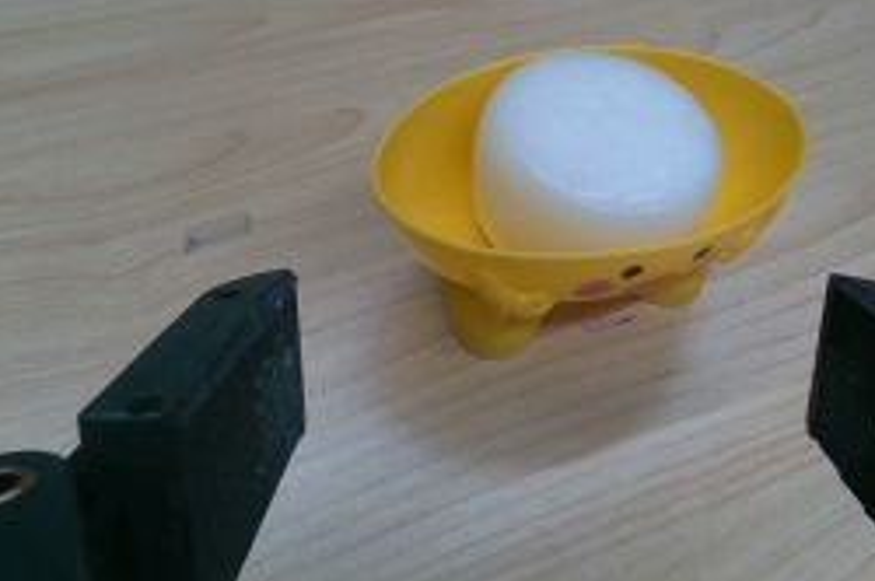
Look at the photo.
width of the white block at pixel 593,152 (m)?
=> 0.064 meters
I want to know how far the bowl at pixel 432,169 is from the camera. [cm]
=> 21.1 centimeters
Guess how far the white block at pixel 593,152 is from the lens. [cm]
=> 19.0 centimeters
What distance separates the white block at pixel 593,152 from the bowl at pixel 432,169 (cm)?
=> 4.7 centimeters
